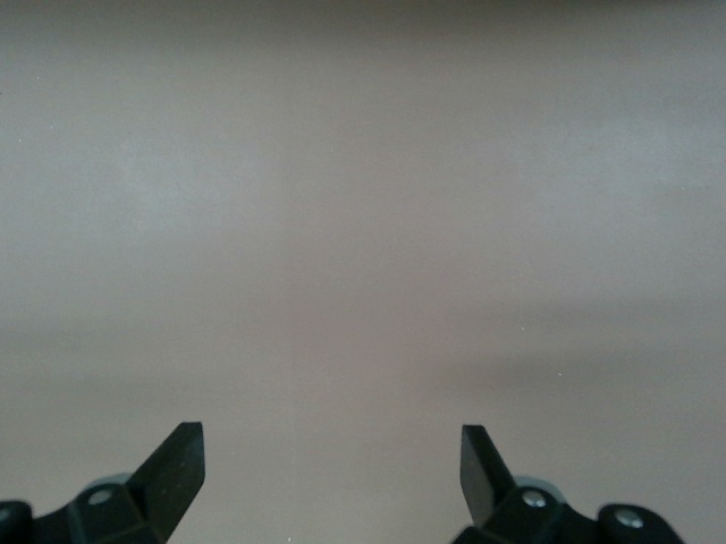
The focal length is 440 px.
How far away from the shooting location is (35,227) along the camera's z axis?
0.55 m

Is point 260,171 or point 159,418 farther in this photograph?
point 159,418

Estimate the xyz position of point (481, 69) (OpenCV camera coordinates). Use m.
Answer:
(0.141, -0.248, 0.531)

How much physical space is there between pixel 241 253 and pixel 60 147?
0.26m

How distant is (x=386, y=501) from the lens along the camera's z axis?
0.59 m

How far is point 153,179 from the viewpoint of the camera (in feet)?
1.79

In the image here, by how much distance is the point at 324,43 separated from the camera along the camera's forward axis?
0.53 metres

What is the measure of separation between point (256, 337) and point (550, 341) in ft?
1.25

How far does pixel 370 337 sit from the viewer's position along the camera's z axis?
1.860ft

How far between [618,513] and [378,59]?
53.6 centimetres

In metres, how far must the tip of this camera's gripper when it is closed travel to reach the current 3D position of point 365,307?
0.40

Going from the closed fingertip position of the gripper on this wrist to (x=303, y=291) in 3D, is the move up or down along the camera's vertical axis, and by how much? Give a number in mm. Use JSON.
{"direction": "up", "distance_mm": 37}

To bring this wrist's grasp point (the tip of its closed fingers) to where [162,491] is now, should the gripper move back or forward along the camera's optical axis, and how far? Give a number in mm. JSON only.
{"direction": "back", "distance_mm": 44}

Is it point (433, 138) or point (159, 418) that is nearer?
point (433, 138)

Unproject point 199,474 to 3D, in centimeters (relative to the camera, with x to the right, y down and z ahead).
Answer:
(-5.6, 6.8, 14.7)

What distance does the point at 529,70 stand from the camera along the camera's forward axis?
0.53 m

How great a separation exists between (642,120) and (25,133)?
0.76m

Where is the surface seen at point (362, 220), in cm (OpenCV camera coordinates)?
(-0.4, -6.7, 55.1)

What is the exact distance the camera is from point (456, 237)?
553mm

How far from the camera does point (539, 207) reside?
549mm

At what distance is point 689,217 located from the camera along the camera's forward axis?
1.805 feet

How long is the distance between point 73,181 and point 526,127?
1.867 feet

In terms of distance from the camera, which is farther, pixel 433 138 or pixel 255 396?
pixel 255 396

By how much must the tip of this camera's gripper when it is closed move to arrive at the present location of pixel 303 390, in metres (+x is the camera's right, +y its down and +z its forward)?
(-0.071, 0.093, 0.411)

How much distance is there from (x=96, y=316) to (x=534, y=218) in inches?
22.62
